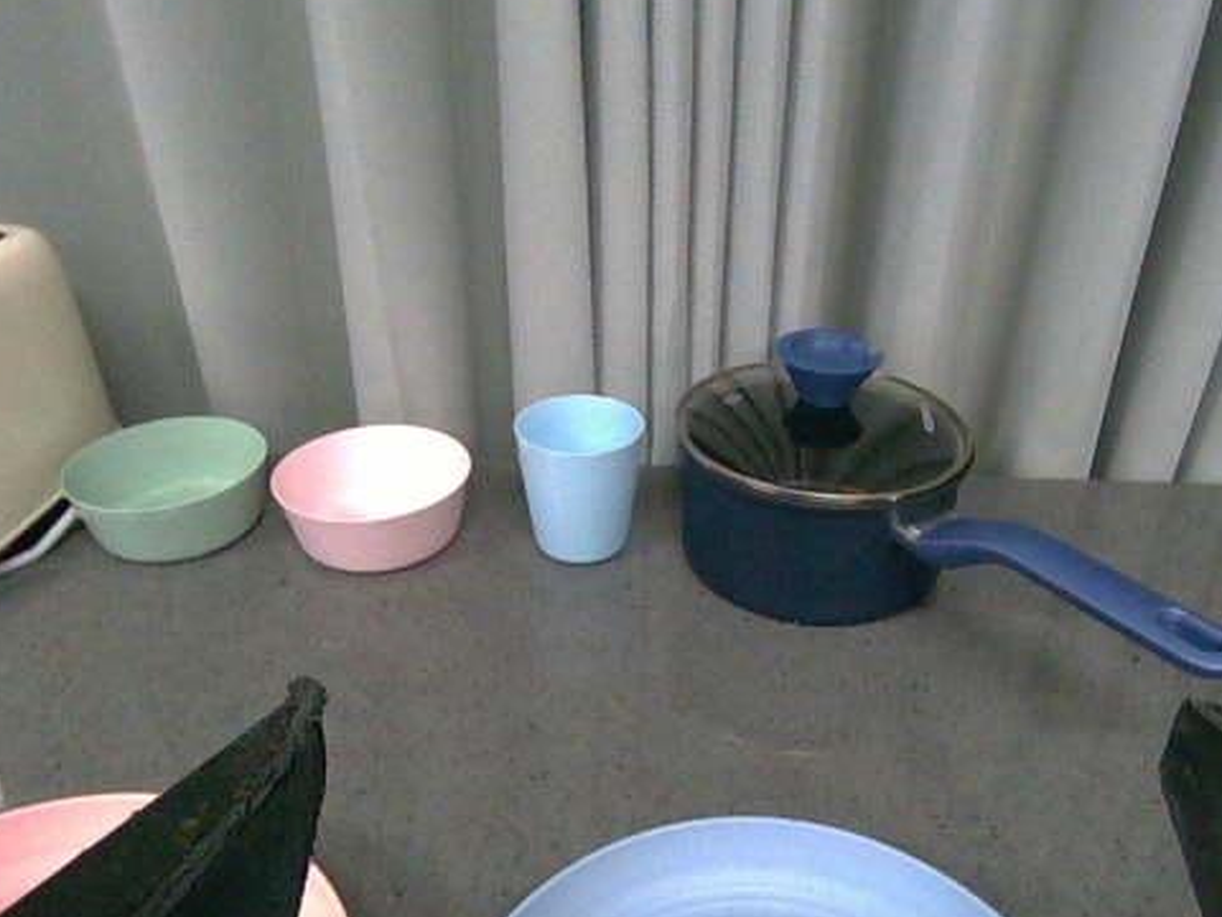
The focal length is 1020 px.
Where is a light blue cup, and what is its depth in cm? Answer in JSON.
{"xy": [586, 500], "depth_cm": 58.1}
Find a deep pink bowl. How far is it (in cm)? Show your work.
Pixel: (372, 495)
Edge pixels: (276, 499), (462, 499)
Apparent span = 462 − 276 = 186 px
Physical span ≈ 11.1 cm
Depth = focal length × physical span ÷ apparent span = 1020 × 11.1 ÷ 186 = 60.9 cm
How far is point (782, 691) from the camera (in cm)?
51.1
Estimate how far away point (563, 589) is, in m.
0.58
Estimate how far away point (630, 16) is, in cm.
55.1
